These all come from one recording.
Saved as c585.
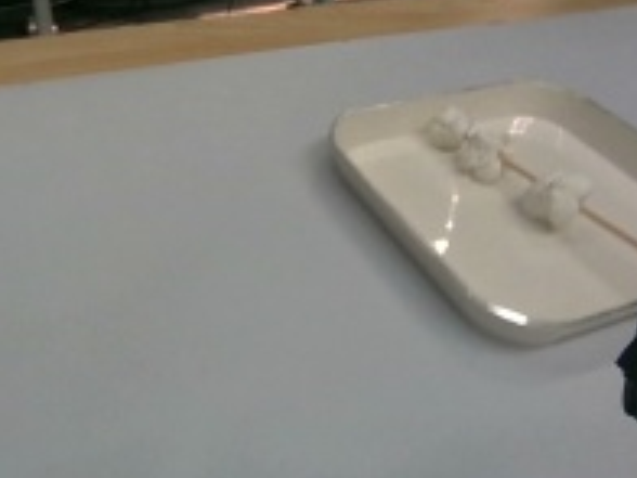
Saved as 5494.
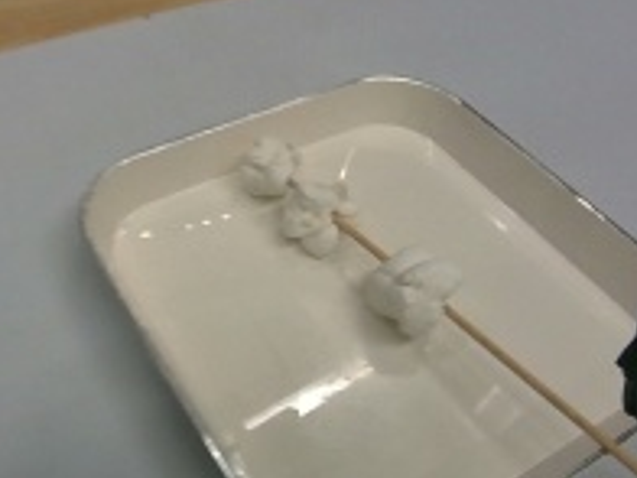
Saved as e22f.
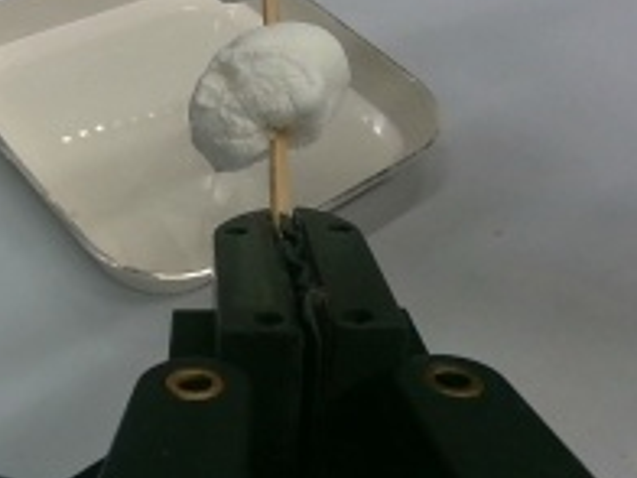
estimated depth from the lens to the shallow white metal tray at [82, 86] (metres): 0.264
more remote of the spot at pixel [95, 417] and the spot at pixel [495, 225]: spot at pixel [495, 225]
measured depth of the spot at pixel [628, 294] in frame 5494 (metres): 0.237
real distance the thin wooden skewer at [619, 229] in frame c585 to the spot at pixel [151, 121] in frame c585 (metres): 0.225
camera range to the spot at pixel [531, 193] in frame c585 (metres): 0.333
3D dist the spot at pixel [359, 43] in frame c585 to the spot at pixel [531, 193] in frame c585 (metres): 0.173
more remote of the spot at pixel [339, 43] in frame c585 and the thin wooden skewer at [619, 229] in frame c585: spot at pixel [339, 43] in frame c585
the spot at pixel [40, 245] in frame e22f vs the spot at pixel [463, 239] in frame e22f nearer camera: spot at pixel [40, 245] in frame e22f
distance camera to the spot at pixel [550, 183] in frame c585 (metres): 0.329
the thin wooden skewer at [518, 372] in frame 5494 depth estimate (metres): 0.206
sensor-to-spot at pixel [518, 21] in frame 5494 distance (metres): 0.359
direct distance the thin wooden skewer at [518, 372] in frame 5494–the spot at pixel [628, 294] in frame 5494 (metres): 0.055
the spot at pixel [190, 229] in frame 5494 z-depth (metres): 0.234
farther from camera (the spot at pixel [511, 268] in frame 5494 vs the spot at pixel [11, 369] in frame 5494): spot at pixel [511, 268] in frame 5494
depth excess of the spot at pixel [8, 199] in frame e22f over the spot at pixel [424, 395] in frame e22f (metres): 0.152
